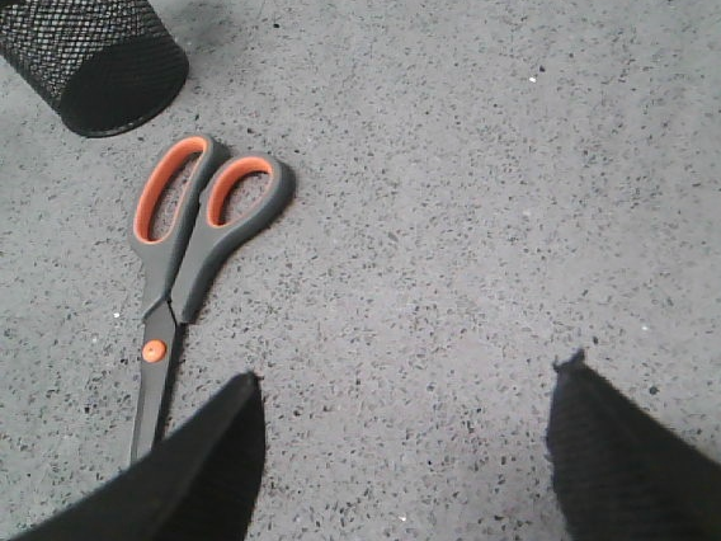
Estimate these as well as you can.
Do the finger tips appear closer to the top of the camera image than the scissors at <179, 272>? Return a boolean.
false

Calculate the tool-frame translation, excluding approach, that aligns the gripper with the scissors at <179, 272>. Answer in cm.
left 10.6 cm / down 4.3 cm

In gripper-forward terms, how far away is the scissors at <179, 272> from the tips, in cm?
17.1 cm

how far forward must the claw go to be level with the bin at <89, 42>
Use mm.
252 mm

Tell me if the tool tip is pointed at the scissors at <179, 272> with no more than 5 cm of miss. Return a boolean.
false

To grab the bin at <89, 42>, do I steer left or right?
left

